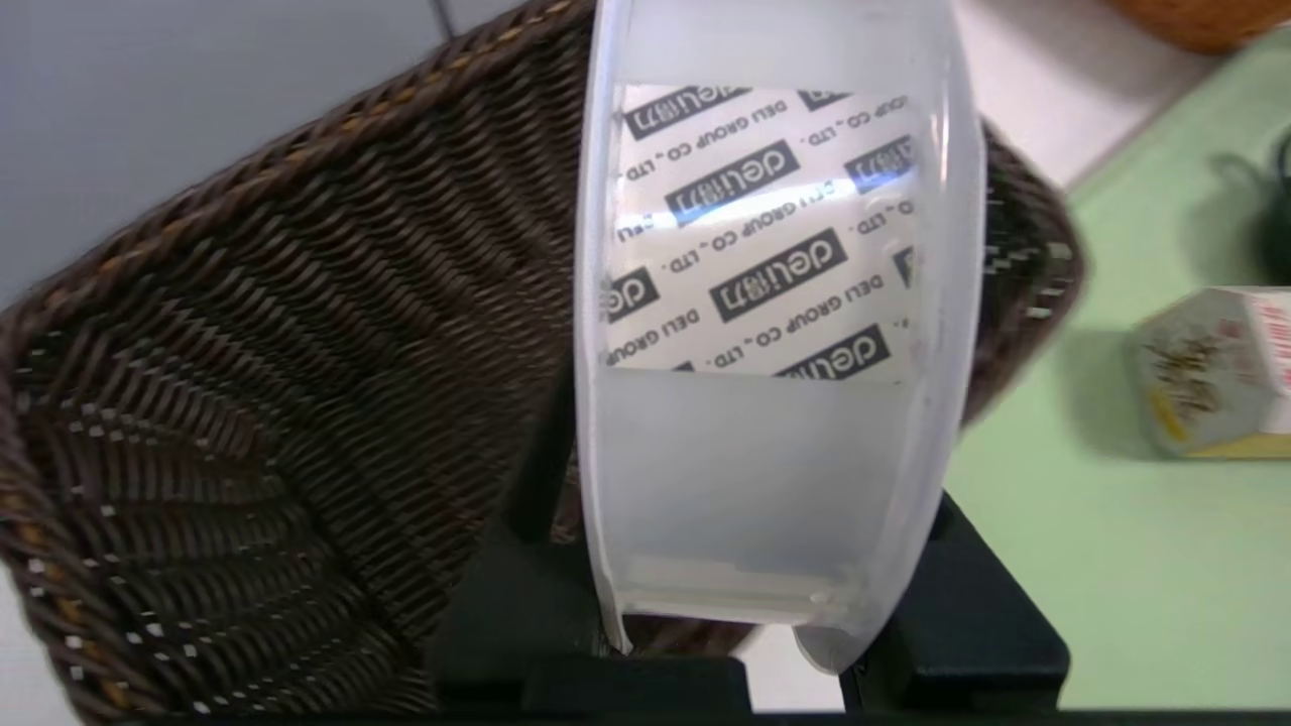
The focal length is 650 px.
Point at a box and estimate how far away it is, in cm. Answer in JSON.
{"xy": [1212, 346], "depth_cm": 25.0}
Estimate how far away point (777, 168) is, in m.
0.070
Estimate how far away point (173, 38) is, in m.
0.181
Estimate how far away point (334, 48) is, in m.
0.205
